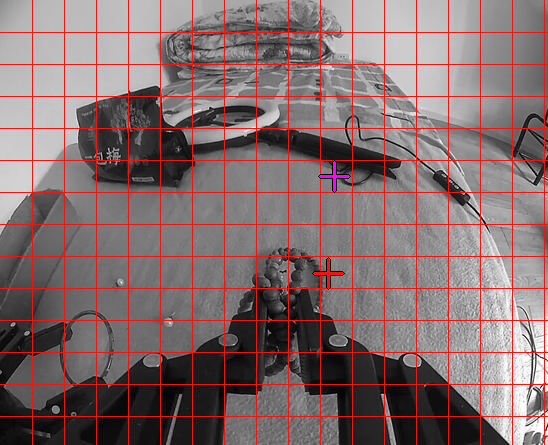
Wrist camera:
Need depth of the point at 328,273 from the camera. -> The point at 328,273 sits about 22.8 centimeters away.
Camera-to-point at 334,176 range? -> 33.3 centimeters.
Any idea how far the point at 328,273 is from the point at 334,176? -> That's roughly 15.9 centimeters.
